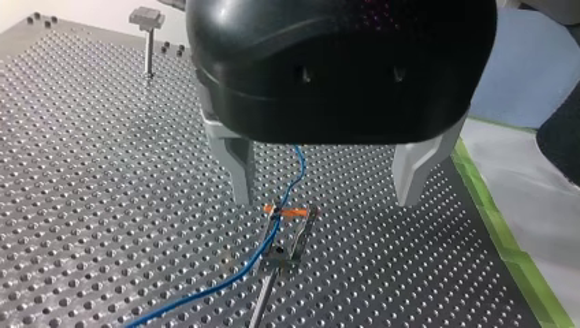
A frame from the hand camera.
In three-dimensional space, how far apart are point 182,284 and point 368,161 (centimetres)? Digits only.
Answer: 37.3
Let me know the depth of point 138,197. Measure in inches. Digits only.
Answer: 18.8
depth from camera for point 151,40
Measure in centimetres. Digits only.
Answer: 66.9
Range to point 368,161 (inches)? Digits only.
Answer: 26.3
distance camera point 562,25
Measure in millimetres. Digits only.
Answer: 1247
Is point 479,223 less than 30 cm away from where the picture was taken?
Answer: No
